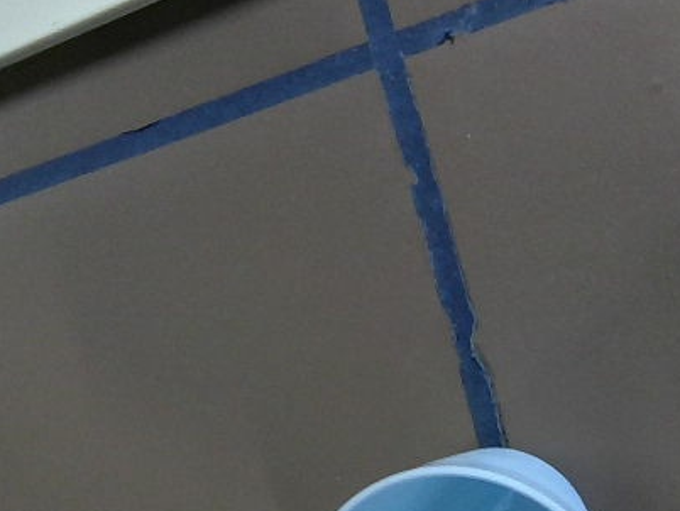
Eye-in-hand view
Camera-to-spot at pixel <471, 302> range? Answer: 255 mm
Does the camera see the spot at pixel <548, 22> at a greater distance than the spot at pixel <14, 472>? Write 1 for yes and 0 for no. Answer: 0
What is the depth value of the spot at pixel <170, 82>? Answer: 295 mm
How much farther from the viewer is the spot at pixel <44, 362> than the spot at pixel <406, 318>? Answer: 43 mm
